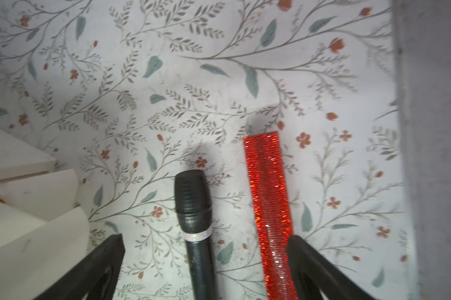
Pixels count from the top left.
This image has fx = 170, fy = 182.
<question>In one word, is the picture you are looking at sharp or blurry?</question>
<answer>Blurry</answer>
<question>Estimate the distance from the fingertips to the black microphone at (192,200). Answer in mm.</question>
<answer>Roughly 94 mm</answer>
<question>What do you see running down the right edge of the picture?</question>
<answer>A plain grey strip</answer>
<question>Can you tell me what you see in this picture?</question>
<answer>A black stick-shaped object with a pale band and a shiny red strip lie on a pale cloth printed with leaves and small flowers, with dark gripper tips at the bottom edge.</answer>
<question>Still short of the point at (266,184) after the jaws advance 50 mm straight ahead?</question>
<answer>Yes</answer>
